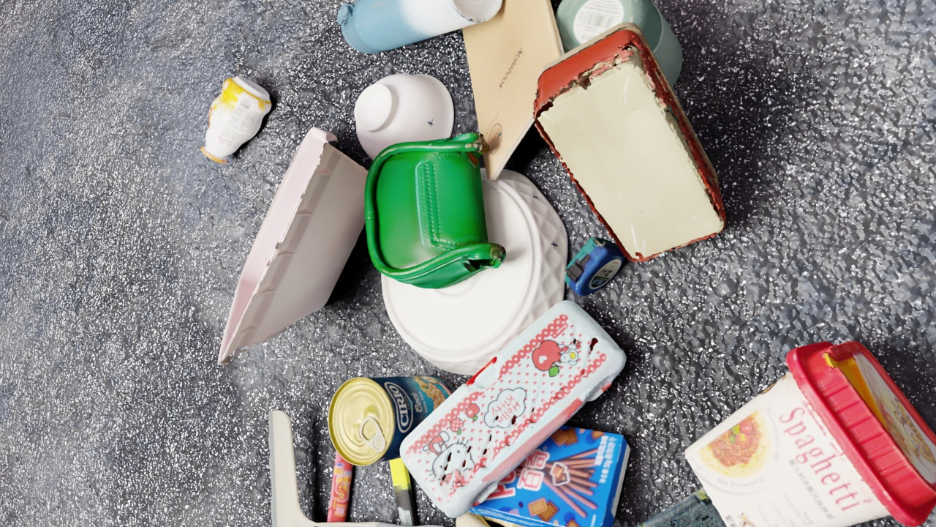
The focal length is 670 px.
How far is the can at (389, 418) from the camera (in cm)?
62.5
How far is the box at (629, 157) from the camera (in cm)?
50.0
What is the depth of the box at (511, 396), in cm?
56.3
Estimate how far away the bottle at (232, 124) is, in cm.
85.8
